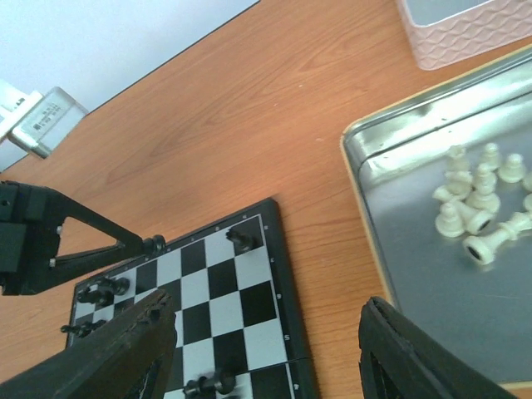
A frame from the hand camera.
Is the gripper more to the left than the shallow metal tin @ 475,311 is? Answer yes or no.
Yes
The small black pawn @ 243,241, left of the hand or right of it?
Left
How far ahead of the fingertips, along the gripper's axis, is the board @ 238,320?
Approximately 12.1 cm
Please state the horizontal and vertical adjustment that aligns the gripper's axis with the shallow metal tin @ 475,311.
Right: 13.2 cm, then down: 8.6 cm
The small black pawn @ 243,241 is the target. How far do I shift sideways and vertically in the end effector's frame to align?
Left: 2.3 cm, then down: 9.2 cm
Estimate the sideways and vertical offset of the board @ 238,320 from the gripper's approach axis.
Left: 2.5 cm, then down: 14.2 cm
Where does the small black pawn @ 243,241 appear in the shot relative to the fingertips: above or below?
Above
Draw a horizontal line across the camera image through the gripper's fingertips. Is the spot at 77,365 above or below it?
Below
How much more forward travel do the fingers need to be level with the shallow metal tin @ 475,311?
Approximately 8.1 cm
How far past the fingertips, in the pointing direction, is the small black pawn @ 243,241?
Approximately 16.4 cm
